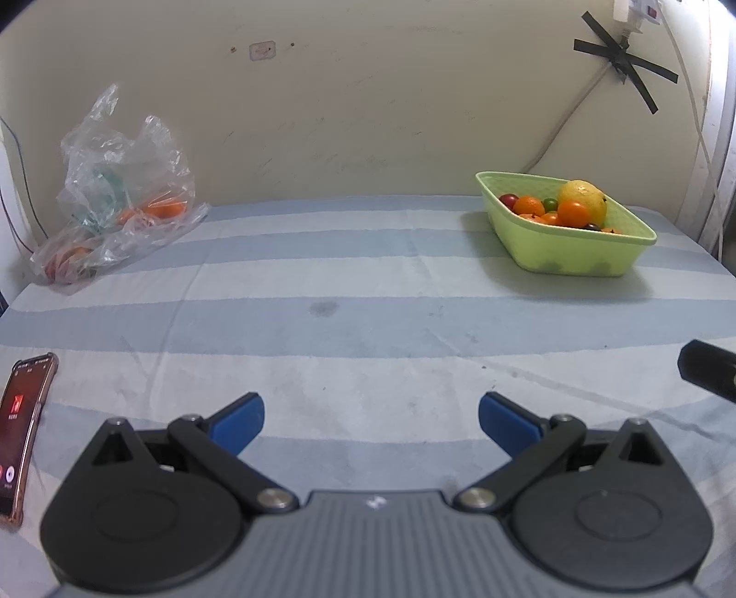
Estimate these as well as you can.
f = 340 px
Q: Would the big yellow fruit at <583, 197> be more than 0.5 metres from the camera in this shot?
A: no
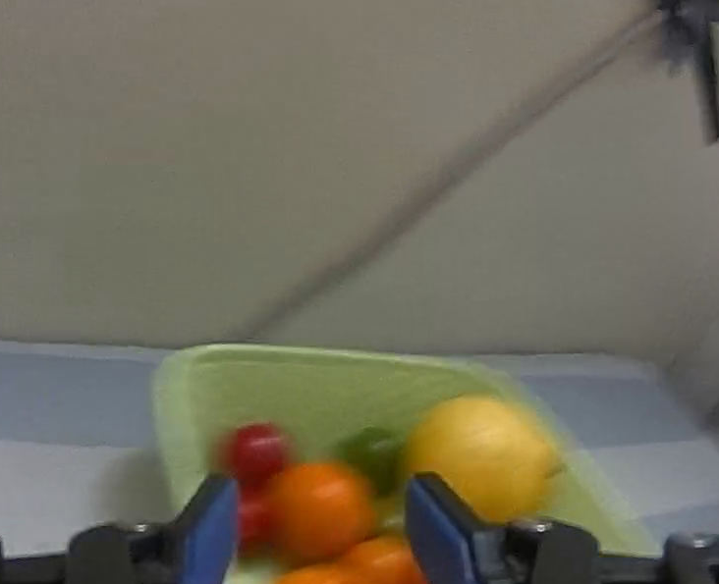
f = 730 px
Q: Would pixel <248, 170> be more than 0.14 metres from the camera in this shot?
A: yes
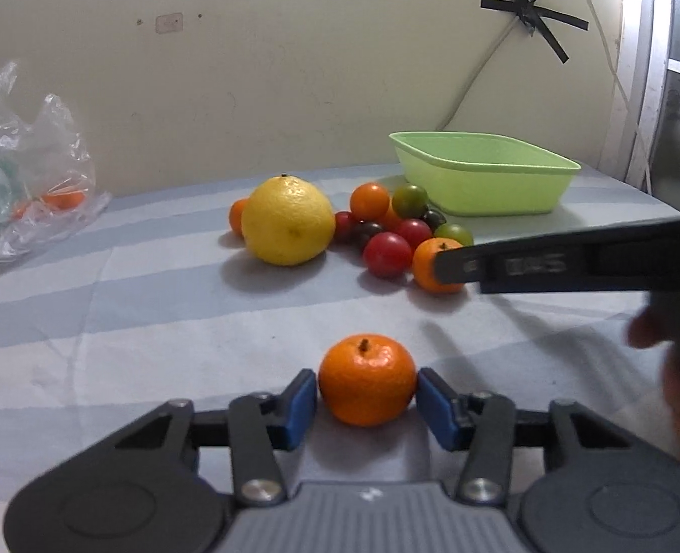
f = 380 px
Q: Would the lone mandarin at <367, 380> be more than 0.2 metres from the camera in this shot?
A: no
